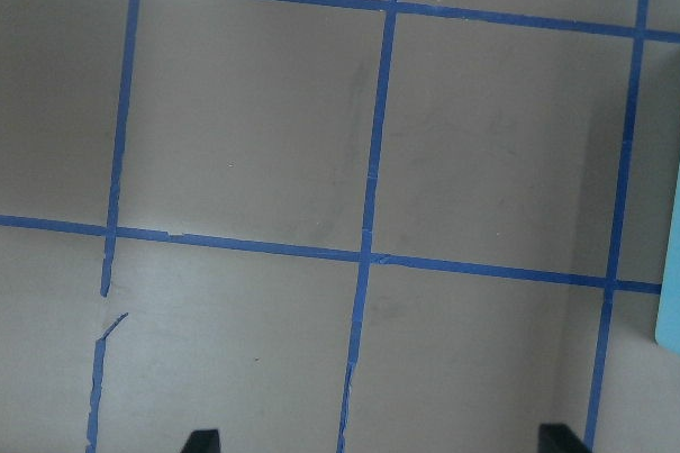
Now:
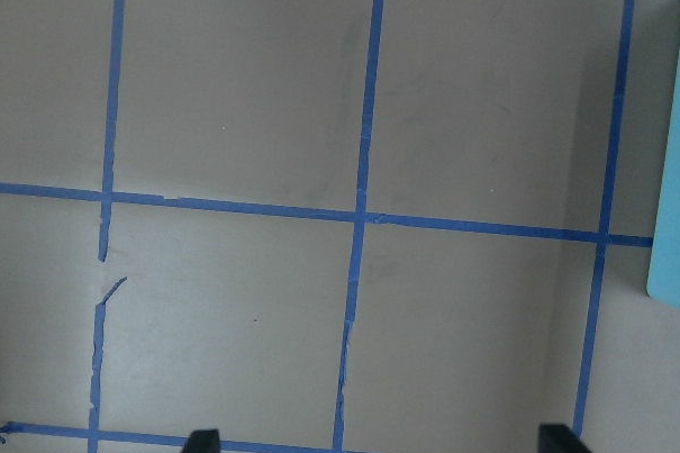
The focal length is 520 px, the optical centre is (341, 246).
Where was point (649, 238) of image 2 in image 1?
[657, 285]
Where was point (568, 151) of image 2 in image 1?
[575, 195]
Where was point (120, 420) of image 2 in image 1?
out of view
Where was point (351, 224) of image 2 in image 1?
[356, 264]
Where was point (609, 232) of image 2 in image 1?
[617, 277]
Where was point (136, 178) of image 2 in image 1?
[141, 213]
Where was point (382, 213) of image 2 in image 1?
[388, 253]
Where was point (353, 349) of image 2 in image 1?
[355, 391]
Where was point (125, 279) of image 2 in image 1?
[126, 315]
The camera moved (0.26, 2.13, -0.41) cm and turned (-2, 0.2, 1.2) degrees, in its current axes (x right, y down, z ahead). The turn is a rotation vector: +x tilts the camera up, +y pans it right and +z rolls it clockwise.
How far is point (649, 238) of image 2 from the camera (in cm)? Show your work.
Match in image 1: (657, 285)
Lens distortion: small
With the camera's turn undone = (657, 285) rotated by (2, -0.2, -1.2) degrees = (655, 260)
Disparity in y = 260 - 238 = 22 px
Pixels from centre = 260 - 246 = 14 px
Depth = (focal length · move down - pixels from centre · move ahead) / disparity = (520 · 2.13 - 14 · (-0.41)) / 22 = (1107.6 - (-5.74)) / 22 = 1113.34 / 22 = 50.6 cm
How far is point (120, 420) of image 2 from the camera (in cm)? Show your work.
Match in image 1: out of view, so can't triangulate
Depth by eye ≈ 52.2 cm
